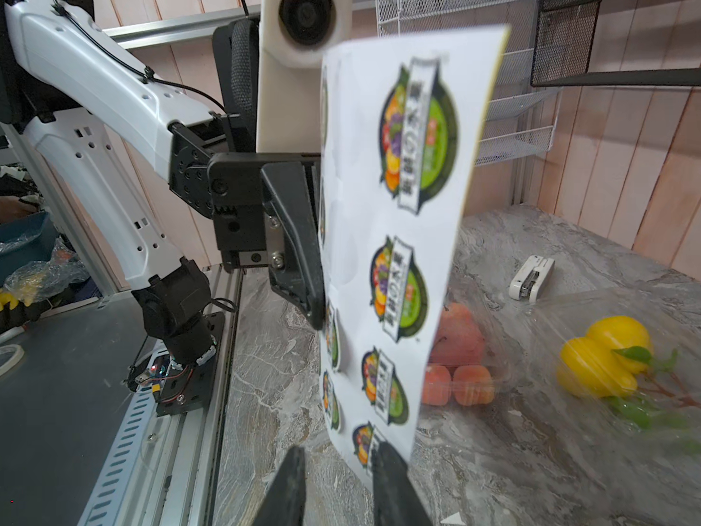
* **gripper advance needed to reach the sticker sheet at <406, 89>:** 1.1 cm.
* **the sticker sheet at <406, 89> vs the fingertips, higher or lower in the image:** Higher.
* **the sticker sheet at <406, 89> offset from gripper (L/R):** 1.2 cm to the right.
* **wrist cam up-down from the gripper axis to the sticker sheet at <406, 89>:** 9.1 cm up.
